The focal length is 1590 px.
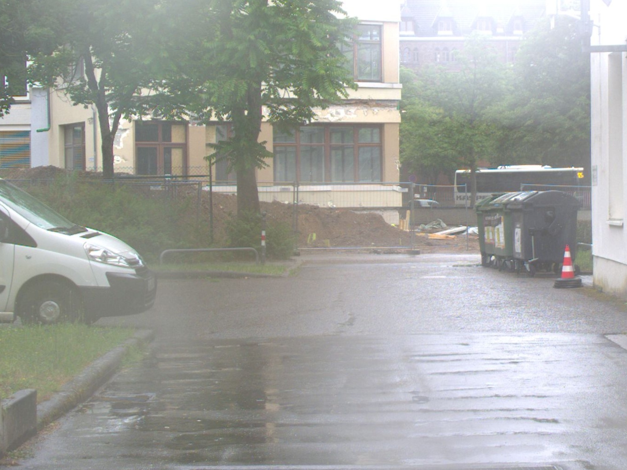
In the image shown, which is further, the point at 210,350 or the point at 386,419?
the point at 210,350

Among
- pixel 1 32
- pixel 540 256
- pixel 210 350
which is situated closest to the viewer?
pixel 210 350

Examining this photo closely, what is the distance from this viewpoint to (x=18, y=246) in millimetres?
17167

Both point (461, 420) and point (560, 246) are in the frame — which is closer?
point (461, 420)

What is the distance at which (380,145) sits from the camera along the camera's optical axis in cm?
6622

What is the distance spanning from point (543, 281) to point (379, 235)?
91.8 ft

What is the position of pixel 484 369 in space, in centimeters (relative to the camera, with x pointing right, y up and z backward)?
(150, -118, -1398)

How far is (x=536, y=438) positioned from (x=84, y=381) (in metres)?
4.12

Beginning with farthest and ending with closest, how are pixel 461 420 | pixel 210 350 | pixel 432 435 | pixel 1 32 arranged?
pixel 1 32 > pixel 210 350 > pixel 461 420 > pixel 432 435

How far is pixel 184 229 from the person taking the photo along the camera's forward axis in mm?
34179

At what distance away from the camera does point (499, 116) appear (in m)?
75.8

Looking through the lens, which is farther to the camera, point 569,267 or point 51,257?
point 569,267

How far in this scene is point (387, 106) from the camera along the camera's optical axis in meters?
66.3

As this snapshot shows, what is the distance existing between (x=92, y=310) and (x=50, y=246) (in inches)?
32.0

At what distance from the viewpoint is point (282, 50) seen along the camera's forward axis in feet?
105

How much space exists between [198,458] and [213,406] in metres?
2.57

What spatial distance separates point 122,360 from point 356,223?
40.0 m

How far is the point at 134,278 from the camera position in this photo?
17.3 metres

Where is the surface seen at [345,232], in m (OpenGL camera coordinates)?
(1.06, 0.06, -53.20)

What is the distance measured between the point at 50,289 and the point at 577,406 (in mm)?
7421

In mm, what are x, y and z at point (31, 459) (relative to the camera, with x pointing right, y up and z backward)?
(-1700, -1347, -9683)

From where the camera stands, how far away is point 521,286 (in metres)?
24.2

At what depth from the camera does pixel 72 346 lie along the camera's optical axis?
14.7 m
